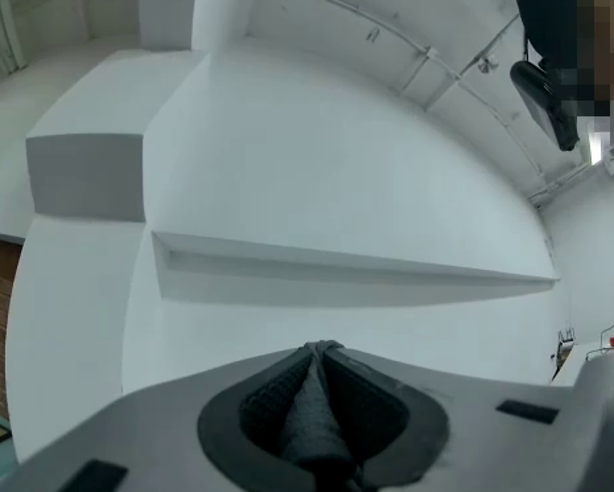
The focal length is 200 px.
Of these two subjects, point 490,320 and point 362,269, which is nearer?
point 362,269

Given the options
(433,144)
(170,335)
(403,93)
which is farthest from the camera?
(403,93)

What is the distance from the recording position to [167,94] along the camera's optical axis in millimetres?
373

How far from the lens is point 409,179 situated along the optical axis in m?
0.86

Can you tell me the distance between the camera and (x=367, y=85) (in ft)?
4.04

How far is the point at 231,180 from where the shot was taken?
21.13 inches

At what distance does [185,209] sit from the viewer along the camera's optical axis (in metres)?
0.46

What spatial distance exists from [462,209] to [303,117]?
1.00 meters

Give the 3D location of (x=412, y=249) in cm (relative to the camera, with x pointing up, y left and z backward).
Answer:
(-1.0, -38.8, -68.1)

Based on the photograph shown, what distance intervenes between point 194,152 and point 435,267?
98.2cm

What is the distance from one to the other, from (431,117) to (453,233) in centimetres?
138.2

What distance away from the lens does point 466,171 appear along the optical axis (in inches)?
50.63

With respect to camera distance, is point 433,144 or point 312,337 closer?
point 312,337

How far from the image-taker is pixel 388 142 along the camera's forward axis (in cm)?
94.2

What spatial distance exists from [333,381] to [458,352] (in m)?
1.14

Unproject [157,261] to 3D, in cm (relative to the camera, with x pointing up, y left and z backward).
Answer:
(-3.7, 40.1, -46.6)

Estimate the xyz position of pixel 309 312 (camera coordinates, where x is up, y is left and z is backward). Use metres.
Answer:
(-0.219, -0.008, -0.632)

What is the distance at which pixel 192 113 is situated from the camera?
1.773 feet

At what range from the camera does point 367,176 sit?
75.1cm

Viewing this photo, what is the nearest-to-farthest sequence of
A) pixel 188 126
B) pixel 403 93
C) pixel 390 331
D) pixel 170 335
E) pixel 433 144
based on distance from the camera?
pixel 170 335, pixel 188 126, pixel 390 331, pixel 433 144, pixel 403 93

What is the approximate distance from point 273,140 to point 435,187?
850 mm

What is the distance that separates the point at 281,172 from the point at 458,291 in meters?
1.10

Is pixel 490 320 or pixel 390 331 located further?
pixel 490 320
